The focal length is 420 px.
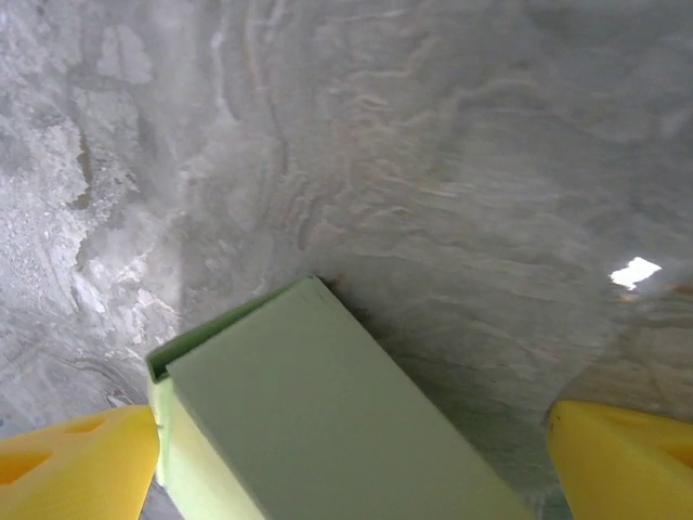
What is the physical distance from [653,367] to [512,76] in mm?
57

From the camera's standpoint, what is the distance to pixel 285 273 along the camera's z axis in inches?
4.17

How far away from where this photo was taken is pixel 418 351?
0.332 ft

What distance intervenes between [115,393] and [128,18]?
250mm

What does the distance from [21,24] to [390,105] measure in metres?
0.088

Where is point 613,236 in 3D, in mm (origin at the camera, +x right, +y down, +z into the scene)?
(40, -4, 63)

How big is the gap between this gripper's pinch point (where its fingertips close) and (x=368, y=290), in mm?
29

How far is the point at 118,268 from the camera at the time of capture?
0.488ft

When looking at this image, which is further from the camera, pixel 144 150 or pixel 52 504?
pixel 144 150

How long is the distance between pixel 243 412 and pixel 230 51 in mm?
63

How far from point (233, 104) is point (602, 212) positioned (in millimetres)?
66

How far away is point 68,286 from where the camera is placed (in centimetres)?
18.2

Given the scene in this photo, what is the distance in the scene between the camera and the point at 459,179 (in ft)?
0.226

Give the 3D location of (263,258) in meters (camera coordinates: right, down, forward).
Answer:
(-0.021, -0.001, 0.106)

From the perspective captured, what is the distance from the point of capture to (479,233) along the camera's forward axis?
0.074 m

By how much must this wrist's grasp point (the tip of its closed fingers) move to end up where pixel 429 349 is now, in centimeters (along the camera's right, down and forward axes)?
(1.8, -1.5, 0.6)

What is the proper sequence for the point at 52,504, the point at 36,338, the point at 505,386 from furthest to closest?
the point at 36,338 > the point at 505,386 > the point at 52,504

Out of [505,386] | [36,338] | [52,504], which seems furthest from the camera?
[36,338]

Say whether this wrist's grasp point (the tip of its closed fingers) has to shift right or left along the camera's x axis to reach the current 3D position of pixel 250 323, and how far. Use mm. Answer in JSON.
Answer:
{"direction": "left", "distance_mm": 20}

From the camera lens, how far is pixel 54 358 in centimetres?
27.9

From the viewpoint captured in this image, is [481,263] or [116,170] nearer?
[481,263]

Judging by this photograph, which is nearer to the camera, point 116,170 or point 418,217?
point 418,217

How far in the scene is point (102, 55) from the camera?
0.289 ft

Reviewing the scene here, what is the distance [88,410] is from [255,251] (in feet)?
1.059

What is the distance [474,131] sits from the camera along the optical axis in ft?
0.207

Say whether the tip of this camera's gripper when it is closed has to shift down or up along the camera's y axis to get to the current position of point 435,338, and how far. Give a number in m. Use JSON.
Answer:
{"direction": "up", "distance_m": 0.018}

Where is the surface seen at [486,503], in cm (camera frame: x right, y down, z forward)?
(2.5, 4.4, 7.5)
